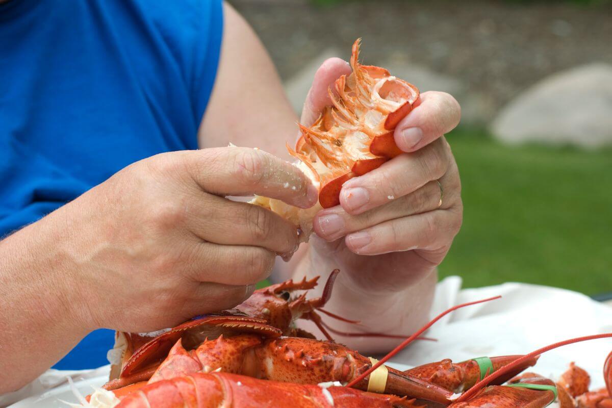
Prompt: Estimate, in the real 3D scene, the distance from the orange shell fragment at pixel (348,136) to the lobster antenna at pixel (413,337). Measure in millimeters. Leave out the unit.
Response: 144

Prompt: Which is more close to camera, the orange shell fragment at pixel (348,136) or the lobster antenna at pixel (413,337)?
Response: lobster antenna

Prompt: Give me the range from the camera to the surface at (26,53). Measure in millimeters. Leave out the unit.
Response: 702

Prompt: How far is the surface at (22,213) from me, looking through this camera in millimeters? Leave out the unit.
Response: 636

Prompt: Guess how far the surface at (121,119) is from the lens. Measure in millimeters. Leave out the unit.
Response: 726

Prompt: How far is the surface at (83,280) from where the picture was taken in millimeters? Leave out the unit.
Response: 504

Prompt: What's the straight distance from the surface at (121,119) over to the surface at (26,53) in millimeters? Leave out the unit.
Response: 82

